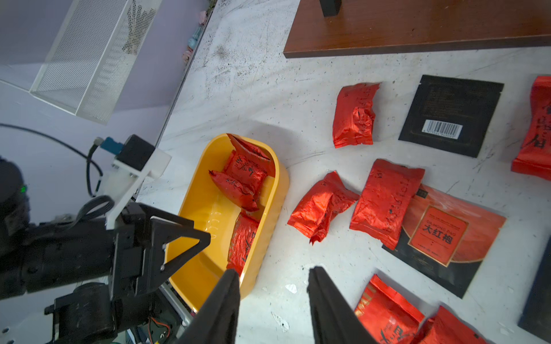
To shove the crinkled red tea bag near <391, 319> toward the middle of the image, which side of it do you press on, right or left?
Answer:
Right
Would turning the camera right swing it toward or away from the crinkled red sachet near <393, 183>?
Answer:
Toward
